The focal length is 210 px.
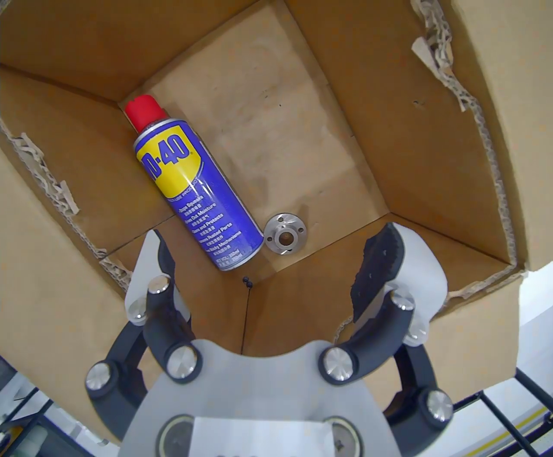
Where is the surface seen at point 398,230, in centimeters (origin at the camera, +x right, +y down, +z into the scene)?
(5.7, 0.4, 8.8)

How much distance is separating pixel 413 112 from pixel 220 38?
20.8 centimetres

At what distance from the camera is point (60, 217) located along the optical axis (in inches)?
4.50

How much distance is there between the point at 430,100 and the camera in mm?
118

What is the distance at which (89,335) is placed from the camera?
5.12 inches

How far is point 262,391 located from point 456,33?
169 millimetres

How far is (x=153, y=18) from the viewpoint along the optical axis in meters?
0.153

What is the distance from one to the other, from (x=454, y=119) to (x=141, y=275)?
185 millimetres

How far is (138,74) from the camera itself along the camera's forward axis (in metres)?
0.203

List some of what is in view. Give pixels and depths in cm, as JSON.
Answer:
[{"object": "small round metal flange", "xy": [285, 233], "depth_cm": 26.6}]

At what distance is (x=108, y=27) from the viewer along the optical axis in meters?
0.138

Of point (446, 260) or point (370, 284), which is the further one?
point (446, 260)

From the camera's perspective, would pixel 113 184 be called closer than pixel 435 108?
No

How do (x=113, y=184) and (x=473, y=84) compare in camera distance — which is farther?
(x=113, y=184)

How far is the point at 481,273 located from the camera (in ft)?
0.433

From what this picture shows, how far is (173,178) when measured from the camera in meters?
0.190

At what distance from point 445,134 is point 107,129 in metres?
0.274

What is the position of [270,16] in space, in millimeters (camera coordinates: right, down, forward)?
(2, -218, 204)
